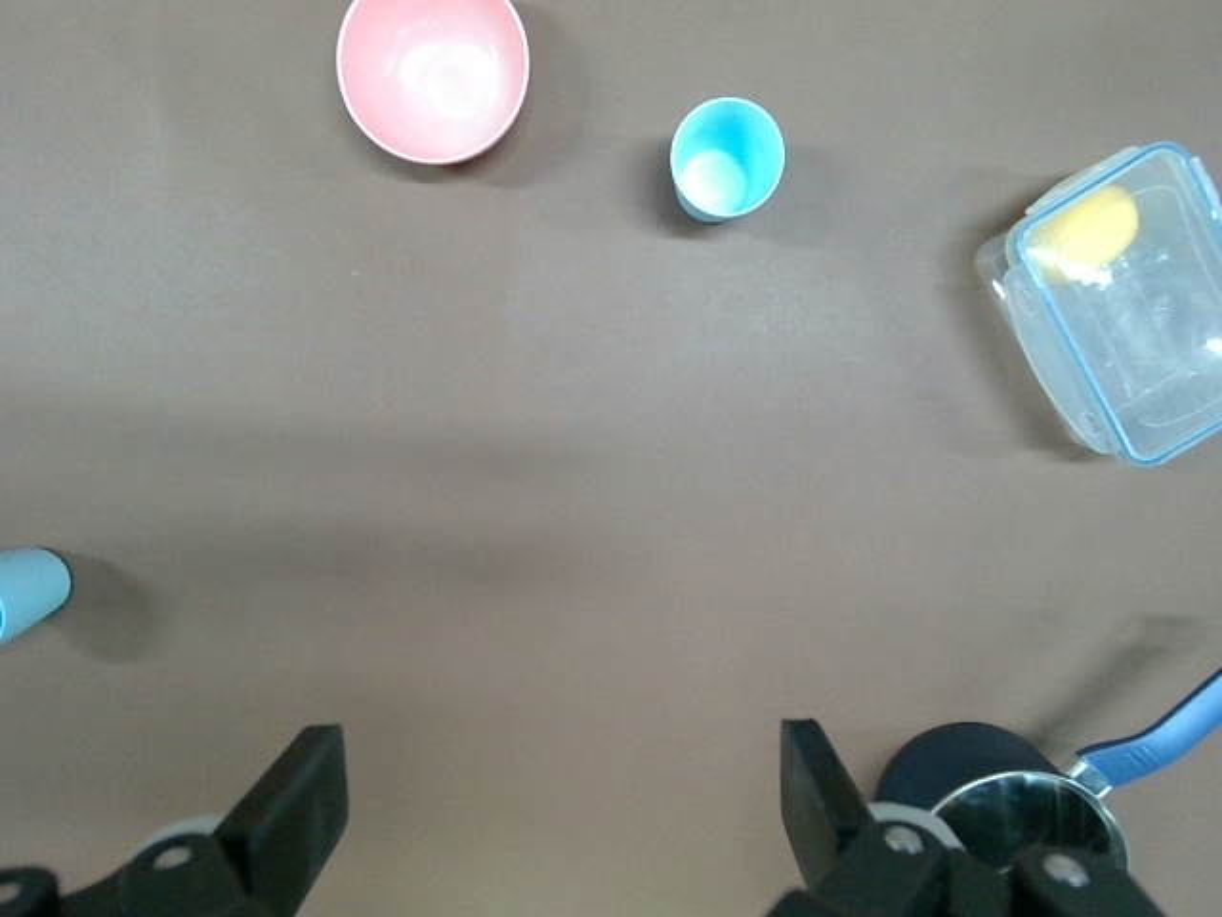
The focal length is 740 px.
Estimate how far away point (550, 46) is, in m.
0.555
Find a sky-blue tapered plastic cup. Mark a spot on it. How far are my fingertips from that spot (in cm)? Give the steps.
Where the fingertips would meet: pixel (567, 730), depth ~ 16.4 cm
Sky-blue tapered plastic cup: pixel (728, 148), depth ~ 56.0 cm
Forward = object depth - fingertip depth = 56.0 - 16.4 = 39.6 cm
Right of the fingertips ~ 9.6 cm
Down from the fingertips ~ -29.8 cm
Distance = sqrt(forward**2 + right**2 + down**2) = sqrt(39.6**2 + 9.6**2 + (-29.8)**2) = 50.5 cm
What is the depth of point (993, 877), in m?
0.103
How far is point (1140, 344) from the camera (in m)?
0.529
